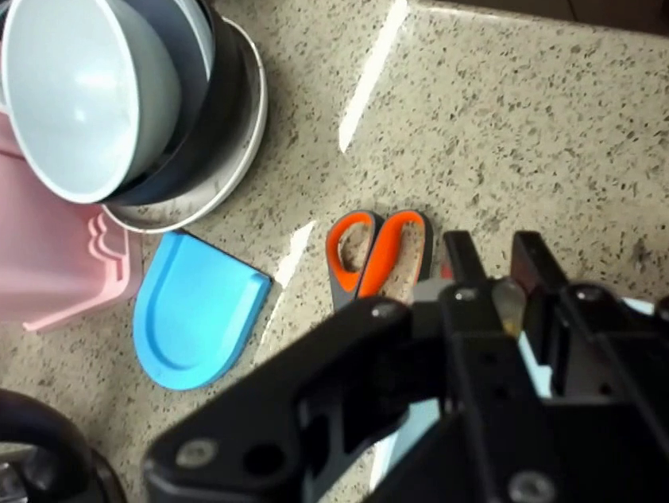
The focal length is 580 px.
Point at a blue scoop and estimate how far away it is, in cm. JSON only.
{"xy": [203, 293], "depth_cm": 42.5}
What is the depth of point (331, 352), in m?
0.106
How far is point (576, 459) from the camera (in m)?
0.083
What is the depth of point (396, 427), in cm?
12.2
